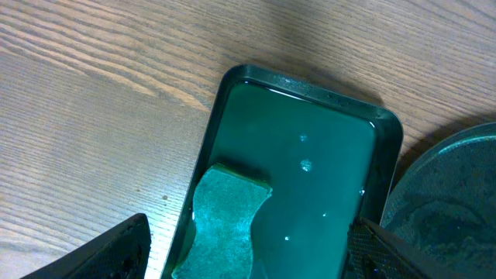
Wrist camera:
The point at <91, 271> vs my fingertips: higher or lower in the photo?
lower
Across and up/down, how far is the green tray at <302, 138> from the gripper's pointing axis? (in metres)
right 0.059 m, then down 0.050 m
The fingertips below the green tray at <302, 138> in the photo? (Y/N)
Y
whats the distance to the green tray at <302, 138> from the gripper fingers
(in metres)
approx. 0.198 m
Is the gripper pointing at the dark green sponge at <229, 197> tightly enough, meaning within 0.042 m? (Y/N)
N
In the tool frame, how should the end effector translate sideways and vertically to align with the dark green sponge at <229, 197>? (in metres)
left 0.019 m, then down 0.085 m
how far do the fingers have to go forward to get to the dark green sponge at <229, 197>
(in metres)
approx. 0.123 m
